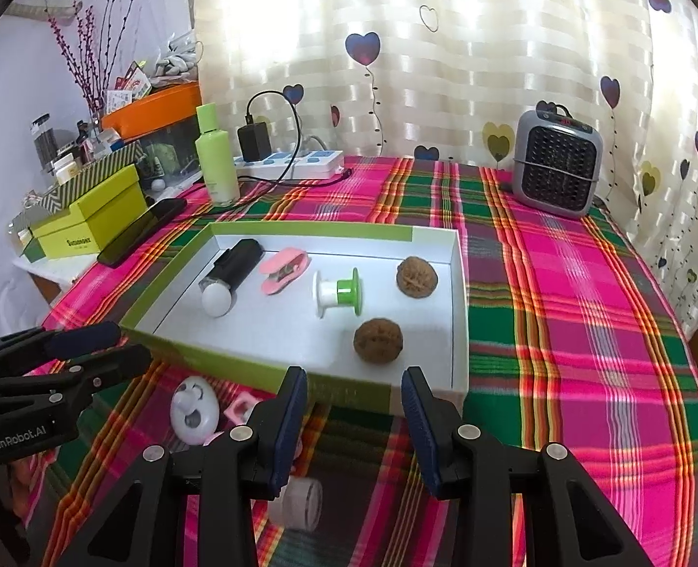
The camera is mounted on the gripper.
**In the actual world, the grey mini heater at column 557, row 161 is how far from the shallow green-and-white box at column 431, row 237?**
8.8 inches.

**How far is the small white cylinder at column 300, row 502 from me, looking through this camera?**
4.1 inches.

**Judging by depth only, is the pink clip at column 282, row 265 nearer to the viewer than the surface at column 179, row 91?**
Yes.

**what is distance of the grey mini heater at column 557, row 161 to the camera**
11.1 inches.

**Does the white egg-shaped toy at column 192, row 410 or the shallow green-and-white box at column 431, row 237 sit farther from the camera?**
The shallow green-and-white box.

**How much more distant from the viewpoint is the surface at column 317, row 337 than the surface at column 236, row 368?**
1.7 inches.

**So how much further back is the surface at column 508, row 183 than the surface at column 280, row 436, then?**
12.7 inches.

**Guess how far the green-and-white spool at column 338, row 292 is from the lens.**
8.1 inches.

